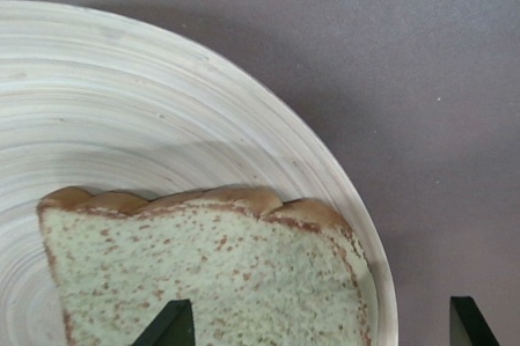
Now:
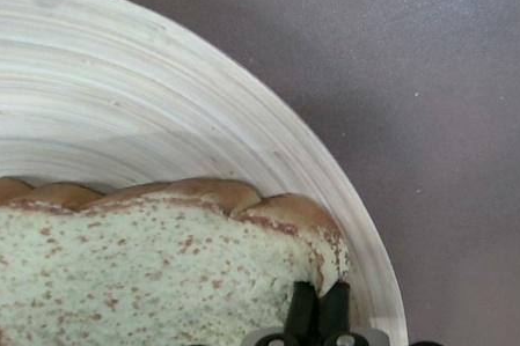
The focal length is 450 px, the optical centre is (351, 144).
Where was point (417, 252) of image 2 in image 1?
[434, 235]
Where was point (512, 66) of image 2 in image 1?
out of view
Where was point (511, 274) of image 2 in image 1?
[513, 256]
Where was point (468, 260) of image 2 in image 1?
[477, 243]
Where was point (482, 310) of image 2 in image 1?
[487, 287]
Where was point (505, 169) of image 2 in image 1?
[512, 165]
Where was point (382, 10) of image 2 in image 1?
[412, 26]
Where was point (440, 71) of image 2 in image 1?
[460, 79]
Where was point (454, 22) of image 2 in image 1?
[473, 38]
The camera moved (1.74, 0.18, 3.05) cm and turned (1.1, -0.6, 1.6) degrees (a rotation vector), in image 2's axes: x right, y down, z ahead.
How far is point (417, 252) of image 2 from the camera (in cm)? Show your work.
In image 1: (434, 235)
Lens distortion: small
With the camera's turn undone = (434, 235) rotated by (-1.1, 0.6, -1.6) degrees = (442, 242)
Parallax in x = 442 - 417 = 25 px
Pixels from centre = 442 - 351 = 91 px
Depth = (focal length * move right - pixels from centre * move ahead) / parallax = (450 * 1.74 - 91 * 3.05) / 25 = (783 - 277.55) / 25 = 505.45 / 25 = 20.2 cm
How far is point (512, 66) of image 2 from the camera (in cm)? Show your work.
In image 1: out of view, so can't triangulate
Depth ~ 19.4 cm
